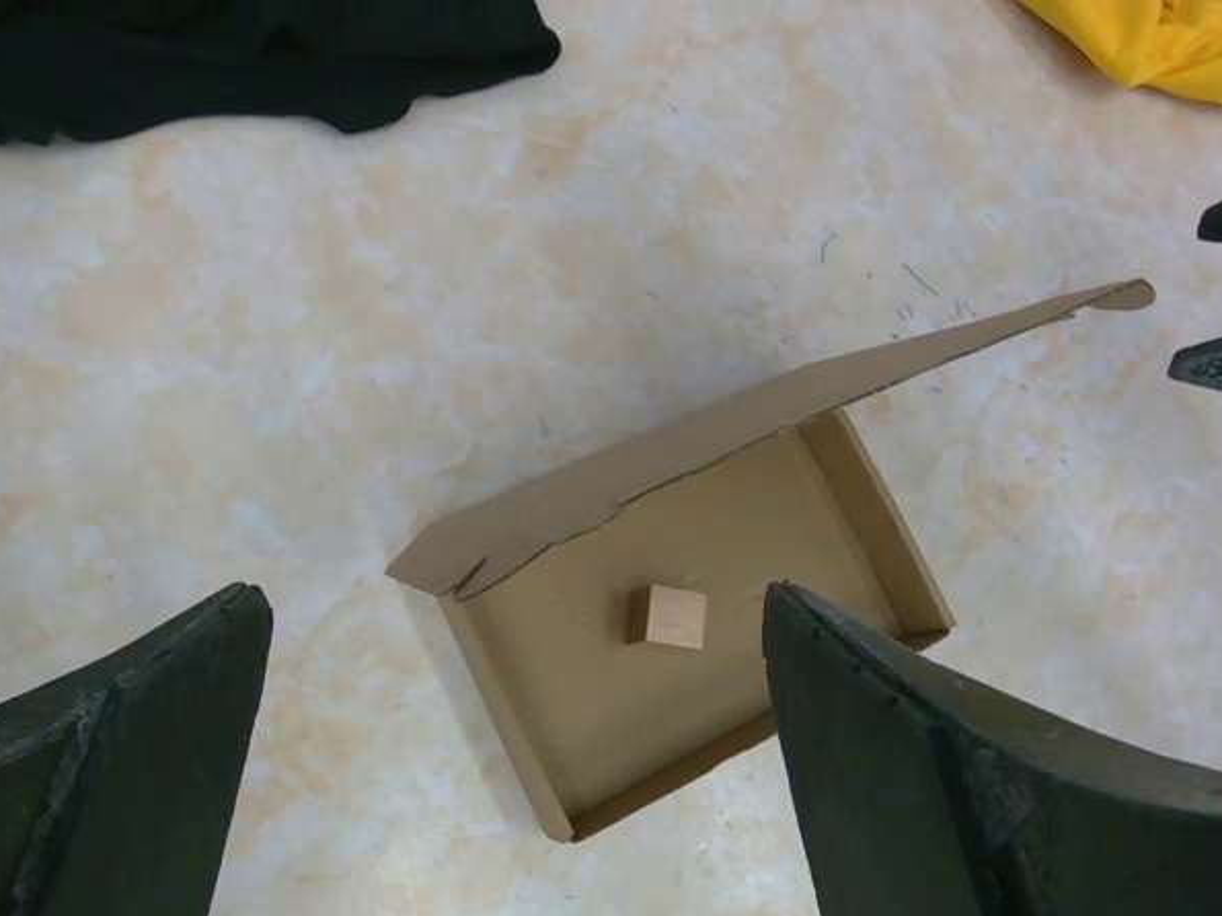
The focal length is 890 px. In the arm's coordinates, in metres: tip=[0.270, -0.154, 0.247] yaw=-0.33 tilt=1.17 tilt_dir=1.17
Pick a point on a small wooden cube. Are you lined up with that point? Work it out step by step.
Small wooden cube: at (664, 621)
Spot straight below the gripper: (424, 703)
Gap right in the picture ≈ 0.097 m
Gap up in the picture ≈ 0.033 m
Picture right, in the arm's axes = (cos(yaw), sin(yaw)) = (cos(-0.33), sin(-0.33)) = (0.946, -0.324)
Picture up, in the arm's axes = (-sin(yaw), cos(yaw)) = (0.324, 0.946)
Move = gap right · picture right + gap up · picture up = 0.097 · (0.946, -0.324) + 0.033 · (0.324, 0.946) = (0.102, 0.000) m
Target = tip + move = (0.270, -0.154) + (0.102, 0.000) = (0.372, -0.154) m
Length of the move = √(0.102² + 0.000²) = 0.102 m
Lined up (within 0.02 m)? 0.102 ≥ 0.02, so no
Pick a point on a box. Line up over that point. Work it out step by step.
Box: at (732, 504)
Spot straight below the gripper: (424, 703)
Gap right in the picture ≈ 0.141 m
Gap up in the picture ≈ 0.093 m
Picture right, in the arm's axes = (cos(yaw), sin(yaw)) = (cos(-0.33), sin(-0.33)) = (0.946, -0.324)
Picture up, in the arm's axes = (-sin(yaw), cos(yaw)) = (0.324, 0.946)
Move = gap right · picture right + gap up · picture up = 0.141 · (0.946, -0.324) + 0.093 · (0.324, 0.946) = (0.164, 0.042) m
Target = tip + move = (0.270, -0.154) + (0.164, 0.042) = (0.434, -0.112) m
Length of the move = √(0.164² + 0.042²) = 0.169 m
Lined up to begin with (within 0.02 m)? 0.169 ≥ 0.02, so no
